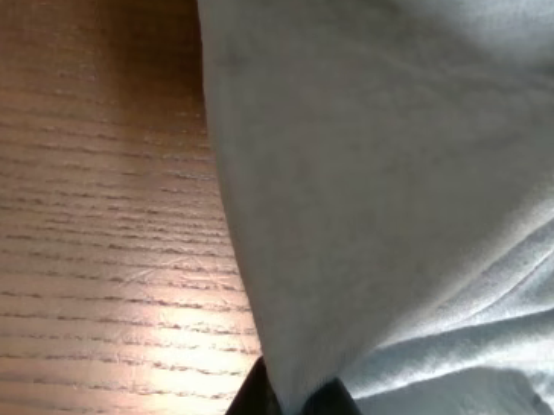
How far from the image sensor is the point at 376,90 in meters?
0.139

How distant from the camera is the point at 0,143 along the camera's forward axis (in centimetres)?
13.6

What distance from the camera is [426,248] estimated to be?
5.74 inches

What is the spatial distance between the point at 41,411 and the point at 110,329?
1.44 inches

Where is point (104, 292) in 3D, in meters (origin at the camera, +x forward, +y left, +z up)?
(0.154, 0.053, -0.026)

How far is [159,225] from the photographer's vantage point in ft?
0.495

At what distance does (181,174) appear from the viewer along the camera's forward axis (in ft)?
0.484

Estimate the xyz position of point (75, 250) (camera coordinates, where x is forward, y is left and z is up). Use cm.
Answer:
(14.9, 6.0, -1.3)

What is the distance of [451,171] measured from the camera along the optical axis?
0.146m

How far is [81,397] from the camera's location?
163 millimetres

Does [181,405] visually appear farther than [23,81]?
Yes

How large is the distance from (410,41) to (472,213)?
5.4cm

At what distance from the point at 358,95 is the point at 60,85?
8.2cm

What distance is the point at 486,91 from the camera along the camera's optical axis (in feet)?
0.471

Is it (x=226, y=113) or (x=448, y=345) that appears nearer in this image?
(x=226, y=113)

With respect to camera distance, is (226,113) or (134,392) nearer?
(226,113)

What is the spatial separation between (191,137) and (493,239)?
96mm

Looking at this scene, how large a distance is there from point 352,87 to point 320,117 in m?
0.013

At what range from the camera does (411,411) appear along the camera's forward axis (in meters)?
0.168

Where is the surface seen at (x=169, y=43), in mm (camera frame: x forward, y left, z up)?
(136, 29, 45)
